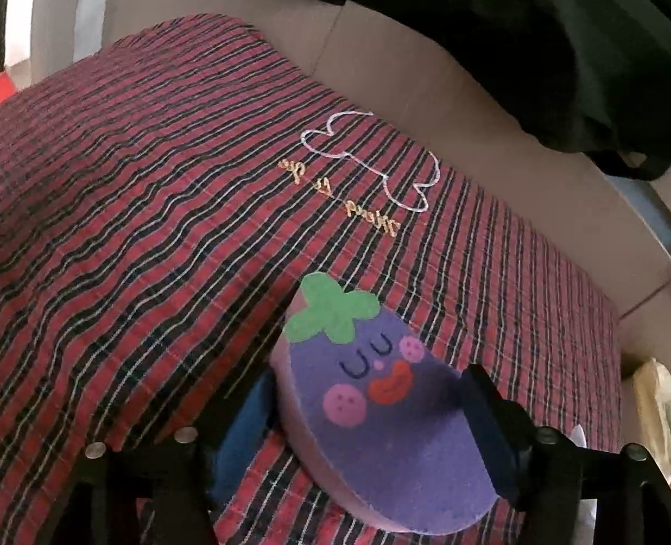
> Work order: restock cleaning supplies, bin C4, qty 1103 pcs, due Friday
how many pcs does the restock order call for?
The order calls for 1103 pcs.
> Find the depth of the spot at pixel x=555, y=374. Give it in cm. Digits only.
18.2
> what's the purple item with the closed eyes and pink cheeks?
An aubergine-shaped sponge, by the look of it
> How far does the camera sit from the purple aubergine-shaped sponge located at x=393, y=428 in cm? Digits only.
9.4
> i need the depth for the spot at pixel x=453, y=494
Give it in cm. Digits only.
8.6
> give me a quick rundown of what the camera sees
A purple aubergine-shaped item with a smiling face sits between two black gripper fingers, on a red and black striped cloth with some embroidery. Beige tiled floor shows behind it, with a dark fabric item at the top right. Part of a crinkly pale item is visible at the right edge.
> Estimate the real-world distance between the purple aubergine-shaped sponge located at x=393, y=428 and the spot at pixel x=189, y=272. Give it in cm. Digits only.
10.4
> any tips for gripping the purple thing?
Close the jaws gently on its sides, since it looks soft and could get squashed or dented.
